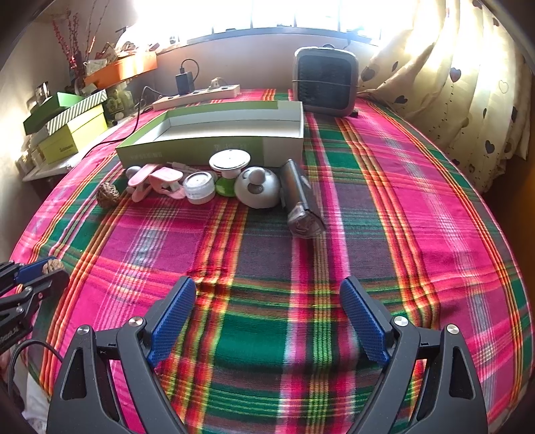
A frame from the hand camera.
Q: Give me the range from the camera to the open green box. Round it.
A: It's 8 in away.
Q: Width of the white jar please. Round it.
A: About 1 in, judging by the image.
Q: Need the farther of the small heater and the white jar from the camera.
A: The small heater sits farther back.
